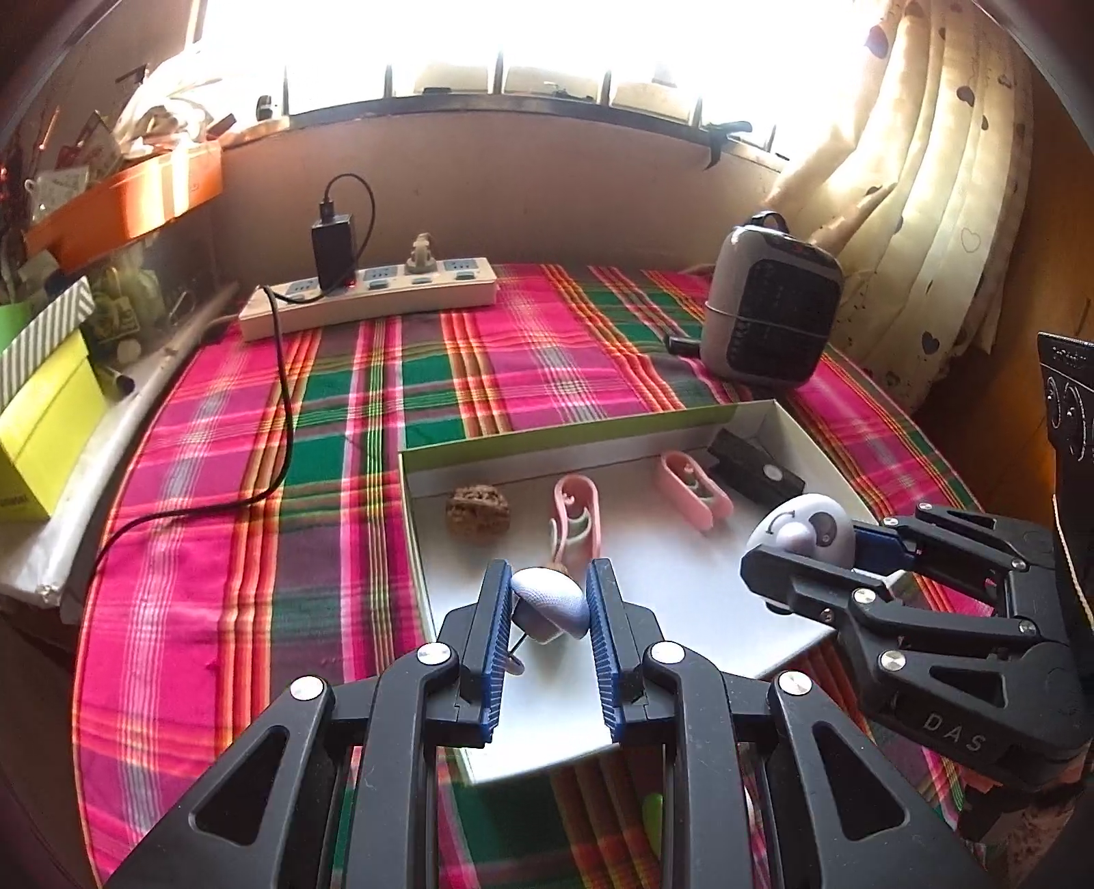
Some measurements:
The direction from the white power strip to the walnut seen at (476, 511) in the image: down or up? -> Down.
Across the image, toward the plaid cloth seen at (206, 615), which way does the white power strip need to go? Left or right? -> Left.
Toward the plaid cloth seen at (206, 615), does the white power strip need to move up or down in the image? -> Down.
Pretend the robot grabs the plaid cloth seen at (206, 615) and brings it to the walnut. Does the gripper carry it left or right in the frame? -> Right.
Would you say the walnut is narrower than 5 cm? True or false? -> True.
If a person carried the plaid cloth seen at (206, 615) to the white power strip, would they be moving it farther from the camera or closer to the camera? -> Farther.
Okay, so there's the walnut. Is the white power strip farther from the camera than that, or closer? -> Farther.
